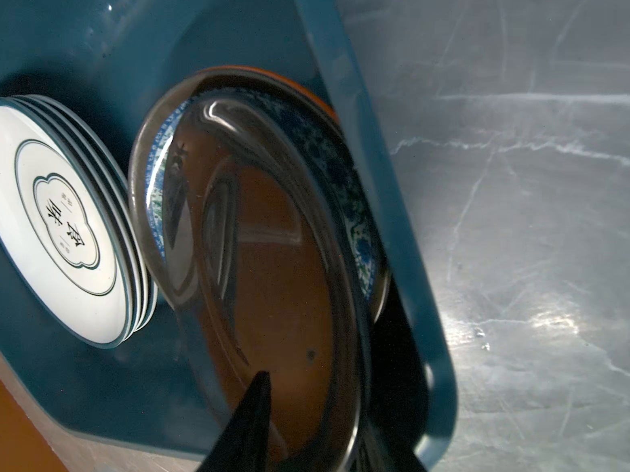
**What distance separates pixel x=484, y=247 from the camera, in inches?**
5.1 in

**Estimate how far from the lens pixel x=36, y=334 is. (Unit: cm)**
24.8 cm

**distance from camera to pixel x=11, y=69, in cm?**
16.1 cm

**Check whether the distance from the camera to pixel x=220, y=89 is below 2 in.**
no

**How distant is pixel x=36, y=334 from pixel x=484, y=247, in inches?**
14.4 in

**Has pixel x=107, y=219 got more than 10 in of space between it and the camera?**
no

